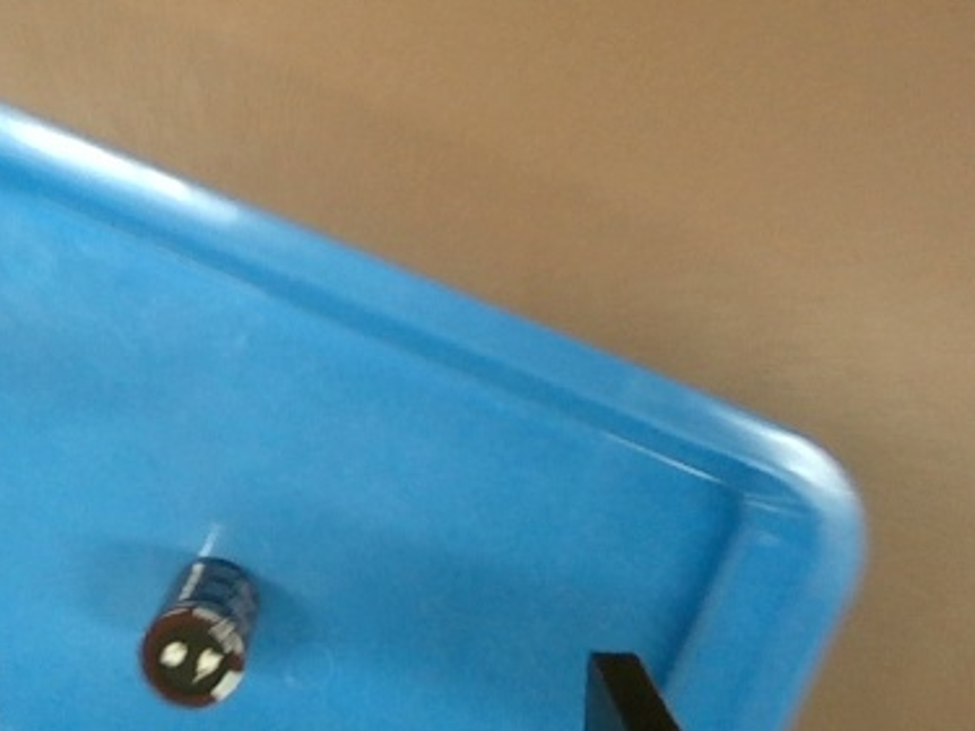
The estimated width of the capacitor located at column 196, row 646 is 2.7 centimeters.
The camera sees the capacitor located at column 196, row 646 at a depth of 27.9 centimeters.
